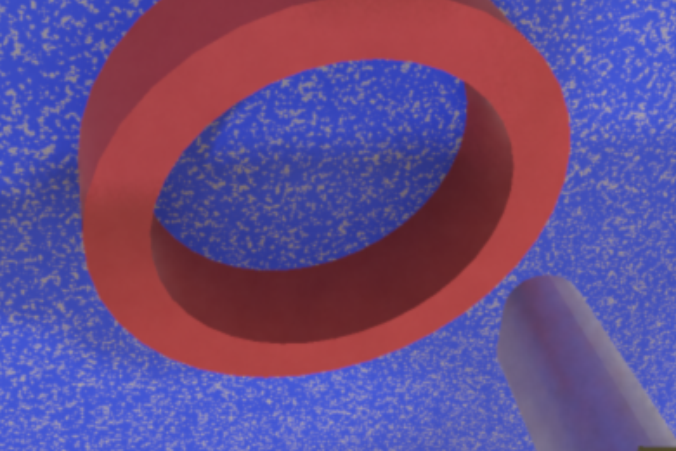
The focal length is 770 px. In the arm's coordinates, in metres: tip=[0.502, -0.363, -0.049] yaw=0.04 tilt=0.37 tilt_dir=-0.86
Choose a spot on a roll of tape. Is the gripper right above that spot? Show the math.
Roll of tape: pixel (259, 44)
Spot straight below the gripper: (175, 154)
Offset right in the picture ~ 0.014 m
Offset up in the picture ~ 0.039 m
Picture right, in the arm's axes = (cos(yaw), sin(yaw)) = (cos(0.04), sin(0.04)) = (0.999, 0.040)
Picture up, in the arm's axes = (-sin(yaw), cos(yaw)) = (-0.040, 0.999)
Move = offset right * picture right + offset up * picture up = 0.014 * (0.999, 0.040) + 0.039 * (-0.040, 0.999) = (0.012, 0.040) m
Target = tip + move = (0.502, -0.363) + (0.012, 0.040) = (0.514, -0.323) m
Length of the move = sqrt(0.012**2 + 0.040**2) = 0.042 m
Lined up (within 0.02 m)? 0.042 >= 0.02, so no
